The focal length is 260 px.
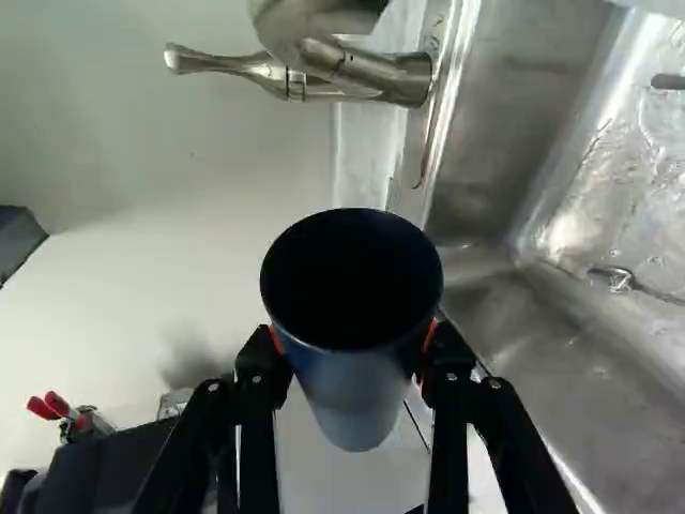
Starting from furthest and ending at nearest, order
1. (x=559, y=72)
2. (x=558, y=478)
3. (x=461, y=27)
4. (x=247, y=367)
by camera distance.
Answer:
1. (x=559, y=72)
2. (x=461, y=27)
3. (x=247, y=367)
4. (x=558, y=478)

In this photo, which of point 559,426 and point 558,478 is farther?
point 559,426

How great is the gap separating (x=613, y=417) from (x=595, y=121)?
0.35 metres

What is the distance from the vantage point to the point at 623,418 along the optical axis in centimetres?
25.3

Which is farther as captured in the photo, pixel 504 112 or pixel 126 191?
pixel 126 191

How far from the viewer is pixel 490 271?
1.386 feet

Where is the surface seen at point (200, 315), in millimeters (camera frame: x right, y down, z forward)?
(-314, 101, 533)

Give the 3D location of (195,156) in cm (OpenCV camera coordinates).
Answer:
(-22.3, -15.8, 36.5)

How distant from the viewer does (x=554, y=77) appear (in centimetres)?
29.1

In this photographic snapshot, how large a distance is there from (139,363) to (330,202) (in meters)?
0.54

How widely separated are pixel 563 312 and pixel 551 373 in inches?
4.10

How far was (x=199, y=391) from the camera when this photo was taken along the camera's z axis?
0.12 meters

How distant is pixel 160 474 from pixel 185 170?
1.300 feet

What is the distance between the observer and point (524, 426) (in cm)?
10.0

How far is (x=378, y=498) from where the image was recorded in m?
0.36

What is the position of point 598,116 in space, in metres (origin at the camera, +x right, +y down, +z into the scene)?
(0.311, -0.190, 0.310)

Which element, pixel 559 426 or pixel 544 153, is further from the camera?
pixel 544 153

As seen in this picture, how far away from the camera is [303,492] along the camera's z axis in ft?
1.20

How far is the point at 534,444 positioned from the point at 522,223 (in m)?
0.41

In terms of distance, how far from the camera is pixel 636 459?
22.1cm

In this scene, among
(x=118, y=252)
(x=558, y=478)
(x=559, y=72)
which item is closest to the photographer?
(x=558, y=478)

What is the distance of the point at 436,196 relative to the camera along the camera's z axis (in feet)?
1.17

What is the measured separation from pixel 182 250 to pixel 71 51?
0.27 m
